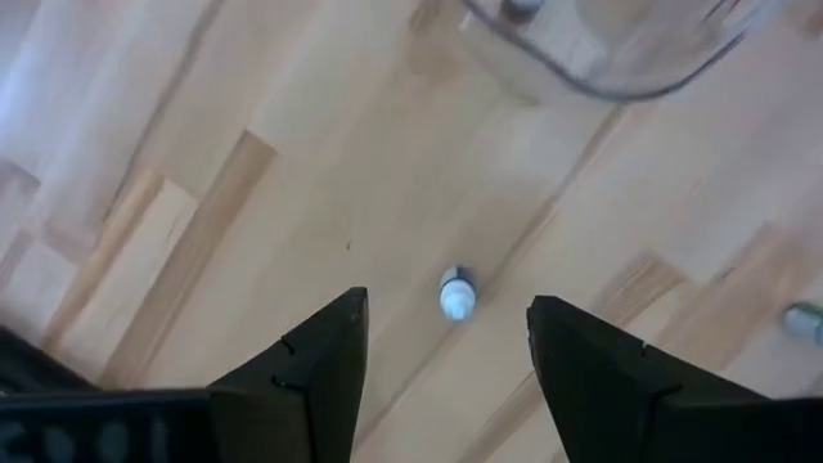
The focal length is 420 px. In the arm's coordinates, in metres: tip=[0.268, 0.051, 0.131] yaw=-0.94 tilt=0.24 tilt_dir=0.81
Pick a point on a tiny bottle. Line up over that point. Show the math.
Tiny bottle: at (458, 292)
Spot straight below the gripper: (444, 244)
Error right in the picture ≈ 0.007 m
Error up in the picture ≈ -0.023 m
Picture right, in the arm's axes = (cos(yaw), sin(yaw)) = (cos(-0.94), sin(-0.94)) = (0.590, -0.808)
Picture up, in the arm's axes = (-sin(yaw), cos(yaw)) = (0.808, 0.590)
Move = error right × picture right + error up × picture up = 0.007 × (0.590, -0.808) + (-0.023) × (0.808, 0.590) = (-0.014, -0.019) m
New position = tip + move = (0.268, 0.051) + (-0.014, -0.019) = (0.254, 0.032) m
Distance to move = √((-0.014)² + (-0.019)²) = 0.024 m
Lined up already (within 0.02 m)? 0.024 ≥ 0.02, so no
